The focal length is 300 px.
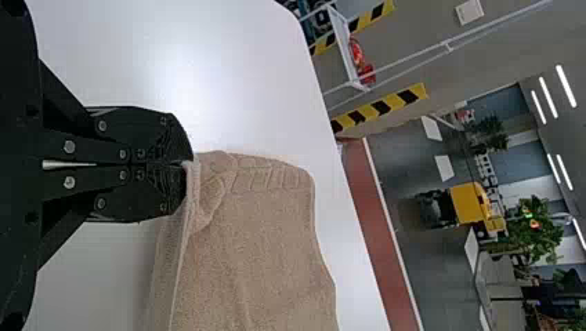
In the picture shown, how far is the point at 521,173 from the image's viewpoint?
38.875ft

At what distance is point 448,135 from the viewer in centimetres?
899.8

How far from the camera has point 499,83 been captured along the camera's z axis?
2.155m

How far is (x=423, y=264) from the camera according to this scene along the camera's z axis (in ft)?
11.404

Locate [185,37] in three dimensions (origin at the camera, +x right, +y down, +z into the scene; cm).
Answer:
(-12.9, -15.2, 35.8)

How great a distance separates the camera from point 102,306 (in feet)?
0.708

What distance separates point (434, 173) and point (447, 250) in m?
1.556

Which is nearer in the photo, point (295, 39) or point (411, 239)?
point (295, 39)

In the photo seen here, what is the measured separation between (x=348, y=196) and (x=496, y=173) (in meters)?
14.386

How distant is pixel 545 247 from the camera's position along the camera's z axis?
22.562ft

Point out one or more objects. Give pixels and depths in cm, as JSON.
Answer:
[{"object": "towel", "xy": [256, 248], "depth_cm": 34.0}]

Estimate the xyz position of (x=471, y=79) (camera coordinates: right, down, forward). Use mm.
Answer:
(1120, -534, 1861)

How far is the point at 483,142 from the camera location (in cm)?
1241.7

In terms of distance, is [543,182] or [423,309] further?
[543,182]

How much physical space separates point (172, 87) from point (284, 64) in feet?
0.824

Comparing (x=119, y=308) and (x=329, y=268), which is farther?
(x=329, y=268)

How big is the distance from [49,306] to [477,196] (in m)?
4.727

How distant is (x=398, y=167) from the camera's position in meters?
3.825
